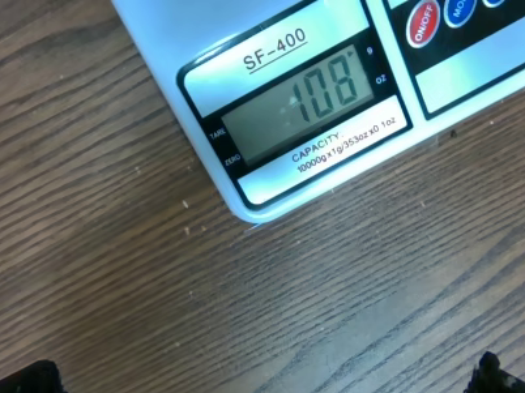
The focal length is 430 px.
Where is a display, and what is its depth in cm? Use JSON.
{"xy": [299, 105], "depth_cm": 14.7}
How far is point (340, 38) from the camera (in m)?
0.142
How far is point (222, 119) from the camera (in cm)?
14.6
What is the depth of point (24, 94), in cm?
15.7
